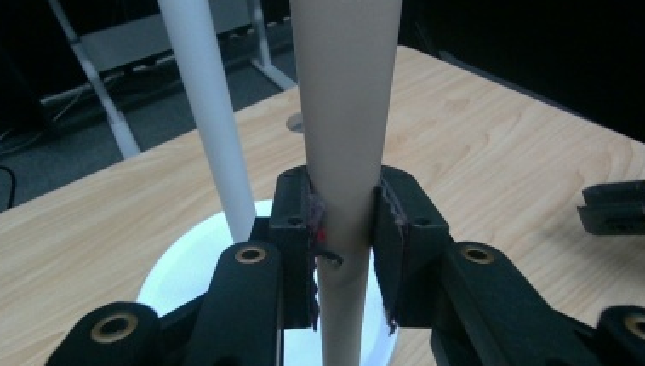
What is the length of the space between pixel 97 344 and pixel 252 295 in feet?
0.077

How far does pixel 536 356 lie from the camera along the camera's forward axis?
0.051 m

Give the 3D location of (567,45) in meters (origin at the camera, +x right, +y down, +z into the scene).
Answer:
(0.833, -0.470, 1.286)

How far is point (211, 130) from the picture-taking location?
7.18 inches

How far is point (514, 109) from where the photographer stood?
0.468 meters

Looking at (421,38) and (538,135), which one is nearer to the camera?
(538,135)

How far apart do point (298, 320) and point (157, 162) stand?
16.21 inches

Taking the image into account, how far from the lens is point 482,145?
42.2cm

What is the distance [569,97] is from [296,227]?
1.602m

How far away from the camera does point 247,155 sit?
0.436m

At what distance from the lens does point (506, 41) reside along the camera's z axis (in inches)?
56.71

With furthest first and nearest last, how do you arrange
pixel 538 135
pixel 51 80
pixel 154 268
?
pixel 51 80 > pixel 538 135 > pixel 154 268

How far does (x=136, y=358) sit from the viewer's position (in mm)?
51

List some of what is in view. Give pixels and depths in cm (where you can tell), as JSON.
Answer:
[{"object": "beige handle", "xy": [348, 135], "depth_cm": 8.2}, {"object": "counter", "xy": [499, 152], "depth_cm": 41.3}, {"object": "white pole", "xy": [205, 109]}]

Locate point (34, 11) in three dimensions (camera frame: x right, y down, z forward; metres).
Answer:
(-1.232, -0.737, 1.527)

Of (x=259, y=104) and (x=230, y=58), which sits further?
(x=230, y=58)

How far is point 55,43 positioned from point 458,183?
6.392 feet

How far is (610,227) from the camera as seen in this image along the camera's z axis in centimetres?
28.6
